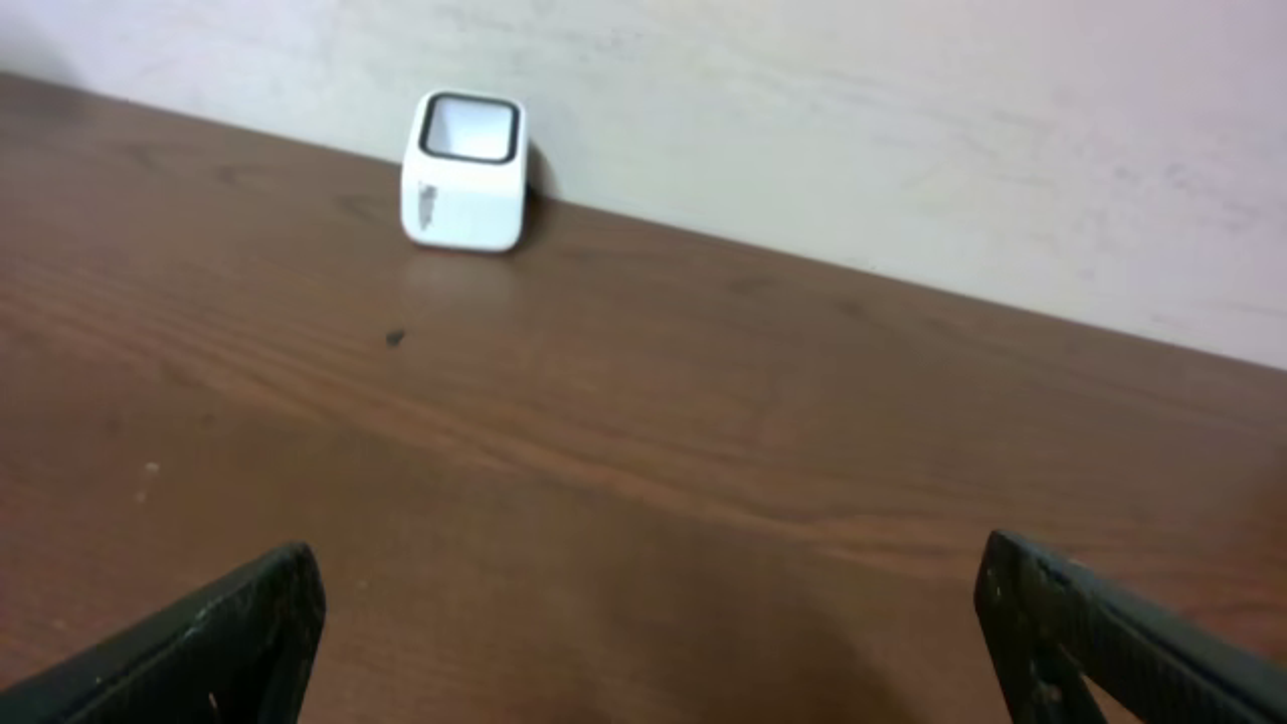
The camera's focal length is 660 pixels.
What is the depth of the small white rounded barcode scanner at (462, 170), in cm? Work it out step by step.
Physical span ≈ 8.6 cm
Edges: (403, 164), (525, 177)
Apparent span = √((525 - 403)² + (177 - 164)²) = 123 px
Distance = focal length × physical span / apparent span = 660 × 8.6 / 123 = 46.1 cm
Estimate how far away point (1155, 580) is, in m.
0.324
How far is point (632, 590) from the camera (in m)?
0.272
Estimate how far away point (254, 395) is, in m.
0.331
